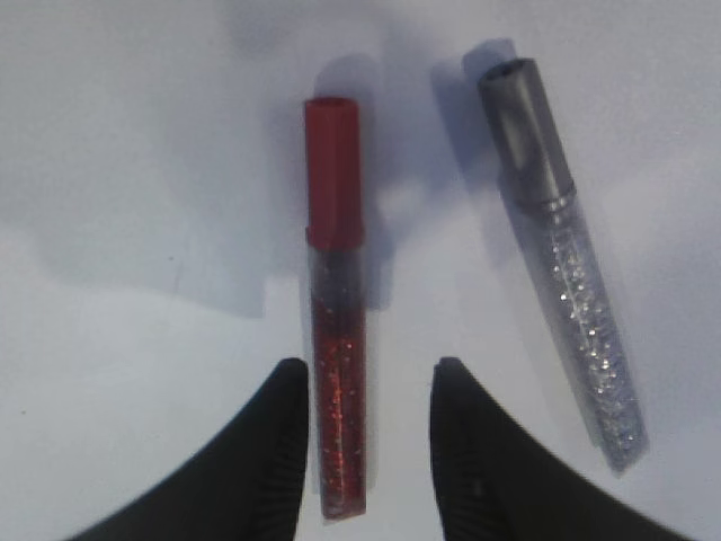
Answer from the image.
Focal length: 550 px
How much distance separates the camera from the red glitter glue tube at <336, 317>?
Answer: 13.7 cm
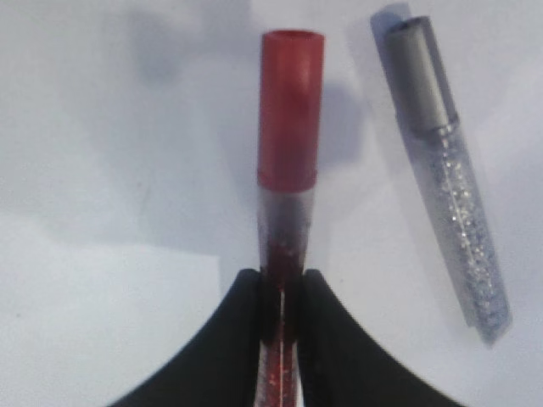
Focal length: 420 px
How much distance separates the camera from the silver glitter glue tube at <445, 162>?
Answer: 12.7 cm
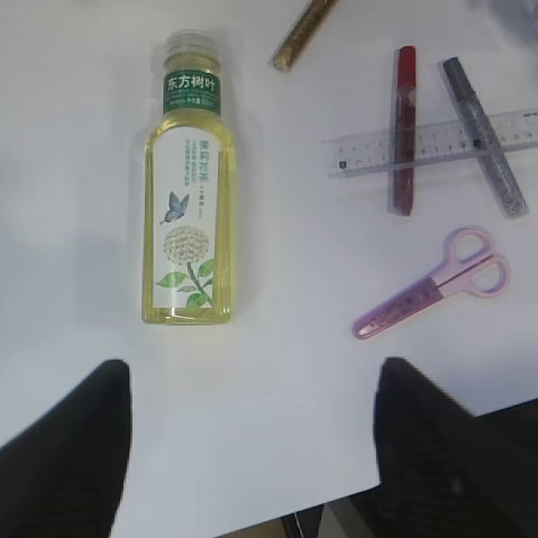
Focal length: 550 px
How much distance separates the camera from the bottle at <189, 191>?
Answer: 35.5 cm
